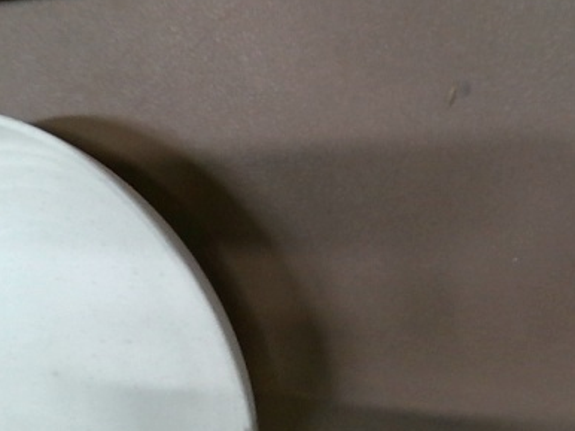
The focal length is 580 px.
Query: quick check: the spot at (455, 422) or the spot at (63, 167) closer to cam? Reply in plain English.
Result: Should be the spot at (455, 422).
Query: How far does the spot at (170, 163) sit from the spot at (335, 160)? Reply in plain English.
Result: The distance is about 2.2 inches.
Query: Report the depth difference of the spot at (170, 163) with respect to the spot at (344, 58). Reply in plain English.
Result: Roughly 1.2 inches farther from the camera.
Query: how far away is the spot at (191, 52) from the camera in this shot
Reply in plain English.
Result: The camera is 6.9 inches from the spot at (191, 52).
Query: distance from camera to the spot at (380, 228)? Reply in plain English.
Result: The spot at (380, 228) sits about 6.4 inches away.
